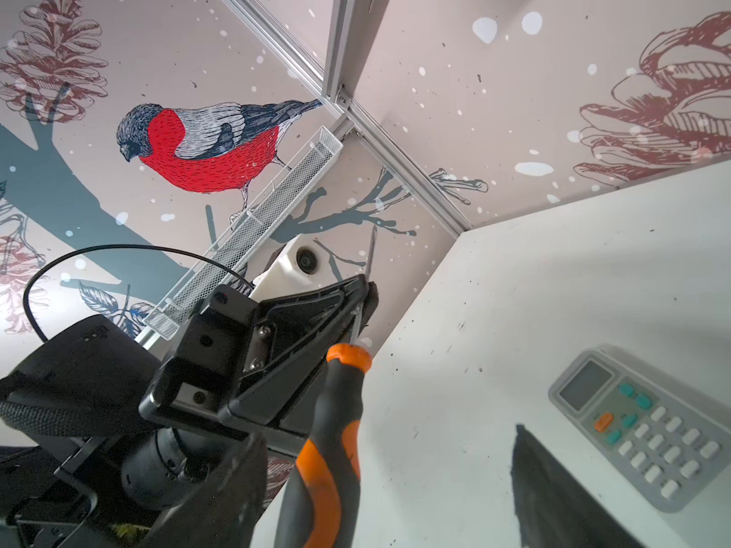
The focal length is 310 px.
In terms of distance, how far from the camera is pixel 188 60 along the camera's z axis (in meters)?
0.651

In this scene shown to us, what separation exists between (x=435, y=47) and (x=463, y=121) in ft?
0.378

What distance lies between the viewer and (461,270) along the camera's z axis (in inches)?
22.58

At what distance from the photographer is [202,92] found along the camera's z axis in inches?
25.86

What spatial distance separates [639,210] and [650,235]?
1.72 inches

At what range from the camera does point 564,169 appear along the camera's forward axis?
0.432m

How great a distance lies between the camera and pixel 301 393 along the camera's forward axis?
15.3cm

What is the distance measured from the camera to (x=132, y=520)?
0.203m

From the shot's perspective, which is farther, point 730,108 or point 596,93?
point 596,93

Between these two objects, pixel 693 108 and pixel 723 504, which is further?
pixel 693 108

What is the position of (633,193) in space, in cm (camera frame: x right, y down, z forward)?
(30.2, -8.5, 31.9)

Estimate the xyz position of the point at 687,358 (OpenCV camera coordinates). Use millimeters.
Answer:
(212, 52, 186)

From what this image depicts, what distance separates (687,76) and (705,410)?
11.35 inches

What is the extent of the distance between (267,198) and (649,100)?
59.1 cm

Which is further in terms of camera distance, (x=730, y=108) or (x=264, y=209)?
(x=264, y=209)

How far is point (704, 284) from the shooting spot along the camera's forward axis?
203 millimetres

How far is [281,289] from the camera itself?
9.33 inches
